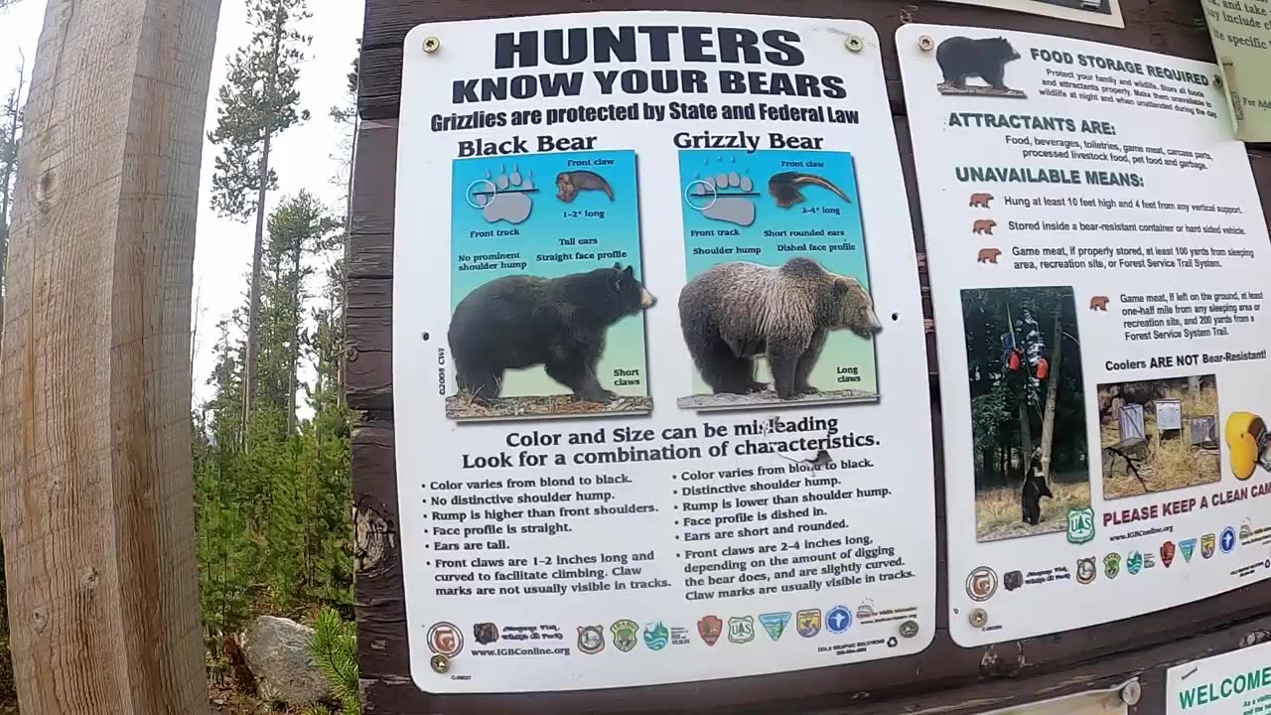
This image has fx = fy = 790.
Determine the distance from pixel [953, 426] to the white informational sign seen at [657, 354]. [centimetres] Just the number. 20.9
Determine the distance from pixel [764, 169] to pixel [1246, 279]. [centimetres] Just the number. 40.7
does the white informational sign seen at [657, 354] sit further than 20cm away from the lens Yes.
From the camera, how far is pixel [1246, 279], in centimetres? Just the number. 61.6
